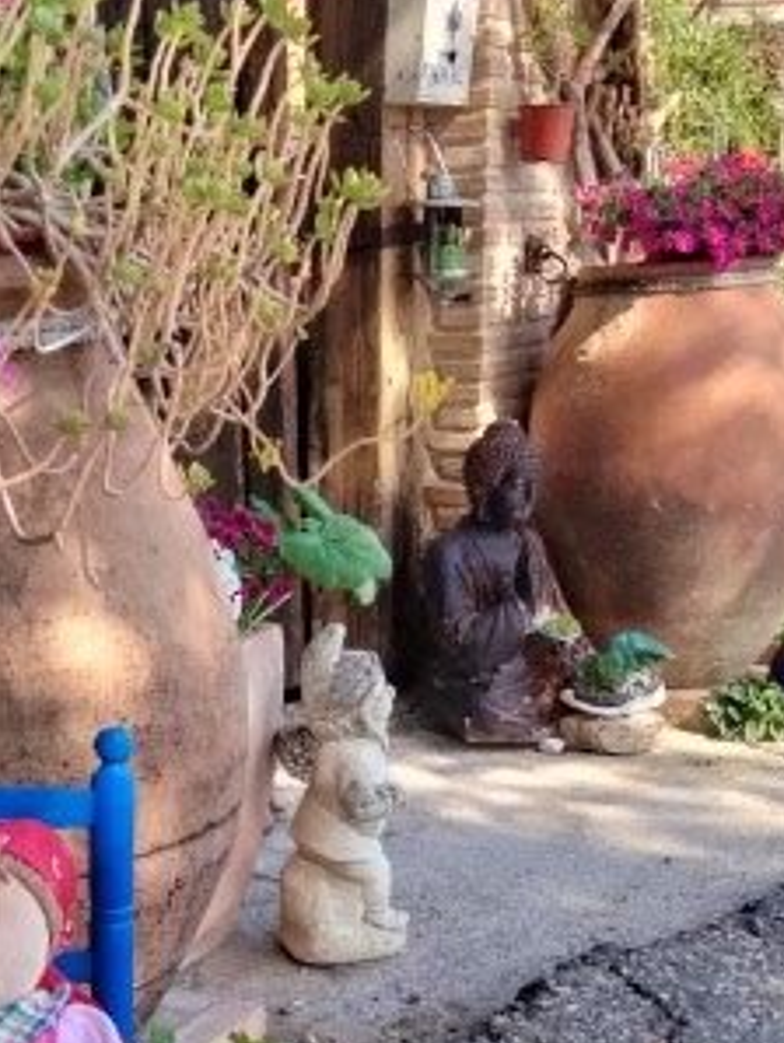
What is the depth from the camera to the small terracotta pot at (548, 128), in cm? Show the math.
Edges: (545, 102), (545, 163)
Actual size parallel to the image plane ≈ 17.1 cm
Apparent size = 163 - 102 = 61 px
Focal length ≈ 1580 px
Depth = focal length × actual size / apparent size = 1580 × 17.1 / 61 = 442.9 cm
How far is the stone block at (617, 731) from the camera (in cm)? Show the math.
Edges: (558, 729), (663, 726)
Actual size parallel to the image plane ≈ 26.8 cm
Apparent size = √((663 - 558)² + (729 - 726)²) = 105 px
Depth = focal length × actual size / apparent size = 1580 × 26.8 / 105 = 403.3 cm
